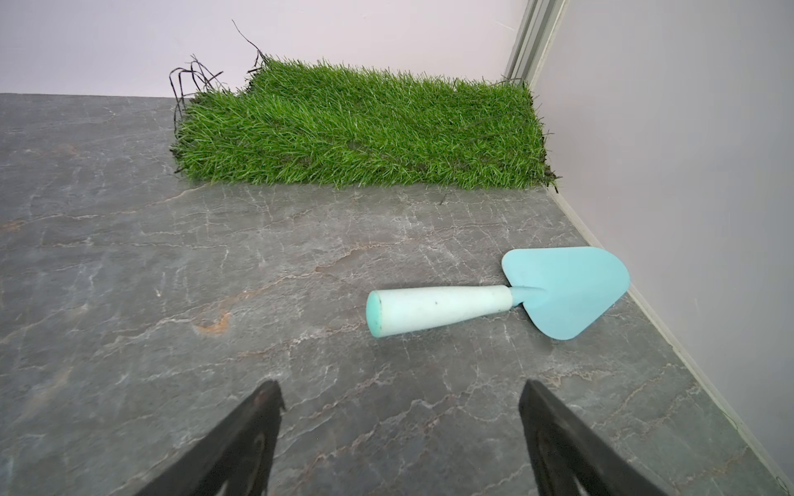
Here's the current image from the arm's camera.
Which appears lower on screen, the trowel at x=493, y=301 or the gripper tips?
the gripper tips
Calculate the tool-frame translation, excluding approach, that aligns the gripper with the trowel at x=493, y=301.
64 millimeters to the right, then 32 millimeters down
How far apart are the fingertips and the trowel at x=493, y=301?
117 millimeters
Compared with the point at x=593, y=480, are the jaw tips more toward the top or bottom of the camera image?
top
